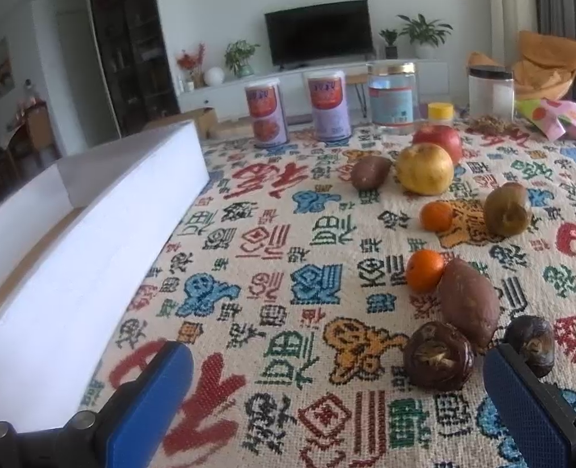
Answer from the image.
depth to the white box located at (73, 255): 24 cm
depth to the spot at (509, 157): 43 cm
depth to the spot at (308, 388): 20 cm
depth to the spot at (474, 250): 28 cm
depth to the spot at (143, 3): 251 cm
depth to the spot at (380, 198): 38 cm
